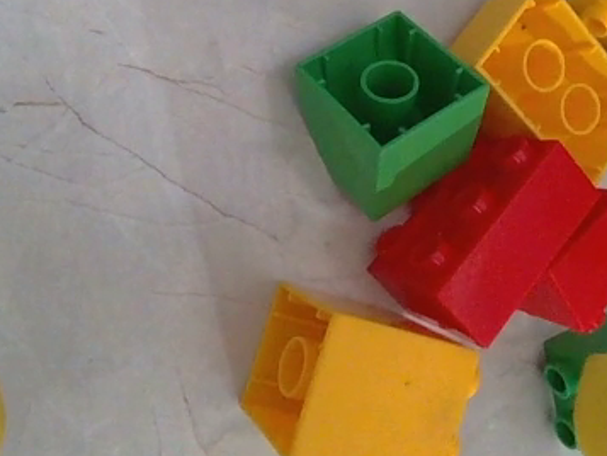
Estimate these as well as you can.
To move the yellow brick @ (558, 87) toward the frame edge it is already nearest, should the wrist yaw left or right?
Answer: left
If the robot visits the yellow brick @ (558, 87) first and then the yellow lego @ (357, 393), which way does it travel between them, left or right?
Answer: left
